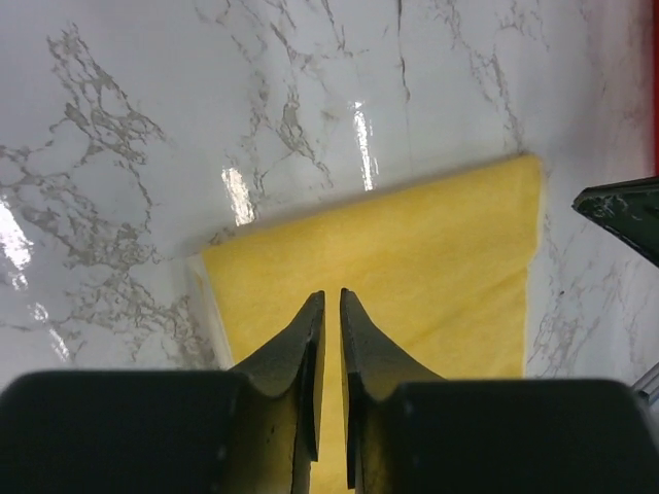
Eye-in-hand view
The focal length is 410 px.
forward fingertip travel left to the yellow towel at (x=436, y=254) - 8.3 cm
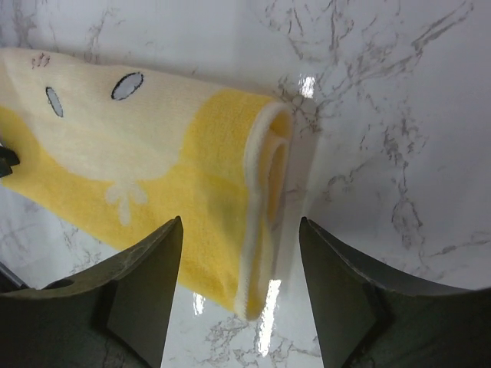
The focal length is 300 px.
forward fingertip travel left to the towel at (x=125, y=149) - 5.3 cm
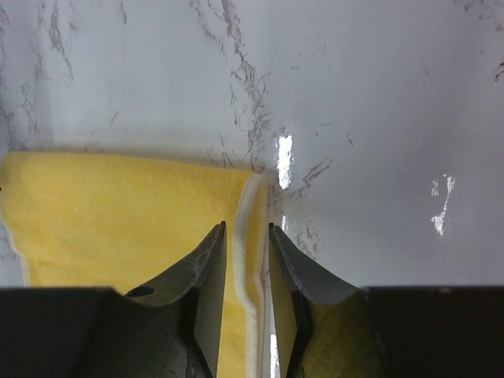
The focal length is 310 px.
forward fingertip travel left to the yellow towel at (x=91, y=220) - 5.1 cm
